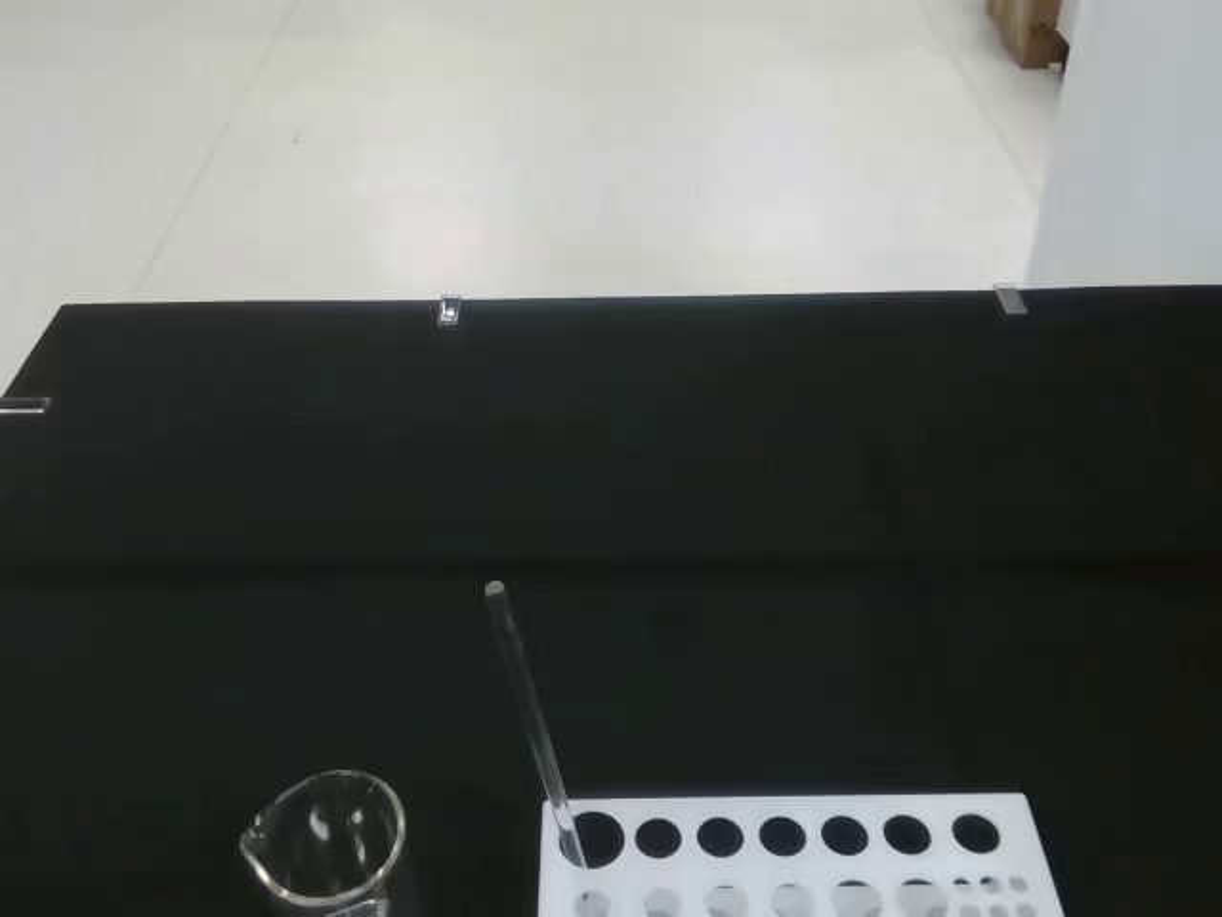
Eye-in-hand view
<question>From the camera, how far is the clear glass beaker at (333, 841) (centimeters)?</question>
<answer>56.9 cm</answer>
